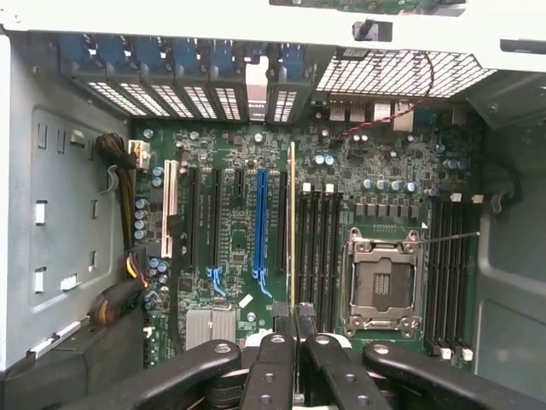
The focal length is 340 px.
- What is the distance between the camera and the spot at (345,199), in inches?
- 12.3 in
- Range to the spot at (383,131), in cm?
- 31.1 cm
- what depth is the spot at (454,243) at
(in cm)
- 31.4 cm
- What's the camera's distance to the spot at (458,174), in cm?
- 31.5 cm
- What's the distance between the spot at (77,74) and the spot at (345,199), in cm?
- 22.9 cm
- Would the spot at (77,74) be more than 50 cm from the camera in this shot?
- no
